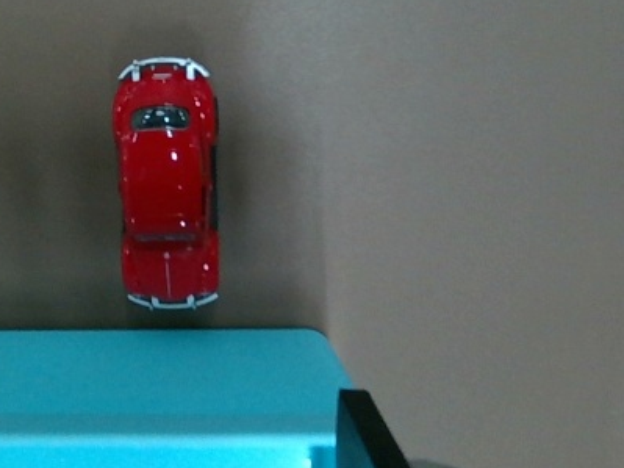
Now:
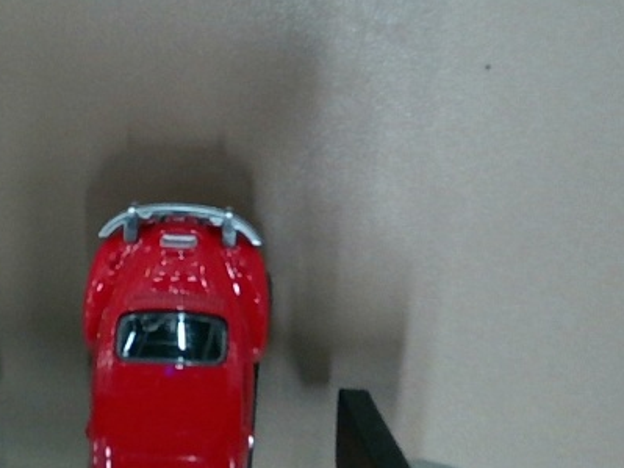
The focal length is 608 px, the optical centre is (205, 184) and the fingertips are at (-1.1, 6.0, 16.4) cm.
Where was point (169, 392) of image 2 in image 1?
[161, 145]
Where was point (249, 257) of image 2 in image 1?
[202, 83]
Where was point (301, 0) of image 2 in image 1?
out of view
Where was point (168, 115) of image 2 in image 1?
[153, 9]
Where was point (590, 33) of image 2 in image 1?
out of view
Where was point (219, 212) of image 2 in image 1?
[184, 59]
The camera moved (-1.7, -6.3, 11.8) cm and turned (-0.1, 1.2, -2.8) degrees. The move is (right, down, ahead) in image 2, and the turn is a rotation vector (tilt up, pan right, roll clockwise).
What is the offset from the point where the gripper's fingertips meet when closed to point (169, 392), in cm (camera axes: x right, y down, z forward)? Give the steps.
Same point in image 1: (161, 145)
Lens distortion: small
Without the rotation = (161, 145) rotated by (0.1, -1.2, 2.8) degrees = (150, 141)
Shift in y = 141 - 392 = -251 px
Pixels from centre = 141 - 184 = -43 px
Depth = (focal length * move down - pixels from centre * move ahead) / shift = (608 * (-6.3) - (-43) * 11.8) / (-251) = (-3830.4 - (-507.4)) / (-251) = -3323 / (-251) = 13.2 cm
Right of the camera = (x - centre x) * depth / focal length = (169 - 205) * 13.2 / 608 = -0.8 cm
Down from the camera = (y - centre y) * depth / focal length = (392 - 184) * 13.2 / 608 = 4.5 cm
Offset = (right, down, depth) - fingertips = (-0.8, 4.5, 13.2) - (-1.1, 6.0, 16.4) = (0.3, -1.5, -3.2) cm
If I closed now, would that point be between the fingertips? maybe
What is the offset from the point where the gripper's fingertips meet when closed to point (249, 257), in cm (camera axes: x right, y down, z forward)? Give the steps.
Same point in image 1: (202, 83)
Lens distortion: small
Without the rotation = (202, 83) rotated by (0.1, -1.2, 2.8) degrees = (194, 82)
Shift in y = 82 - 257 = -175 px
Pixels from centre = 82 - 184 = -102 px
Depth = (focal length * move down - pixels from centre * move ahead) / shift = (608 * (-6.3) - (-102) * 11.8) / (-175) = (-3830.4 - (-1203.6)) / (-175) = -2626.8 / (-175) = 15.0 cm
Right of the camera = (x - centre x) * depth / focal length = (249 - 205) * 15.0 / 608 = 1.1 cm
Down from the camera = (y - centre y) * depth / focal length = (257 - 184) * 15.0 / 608 = 1.8 cm
Offset = (right, down, depth) - fingertips = (1.1, 1.8, 15.0) - (-1.1, 6.0, 16.4) = (2.2, -4.2, -1.4) cm
If I closed now, would that point be between the fingertips? no
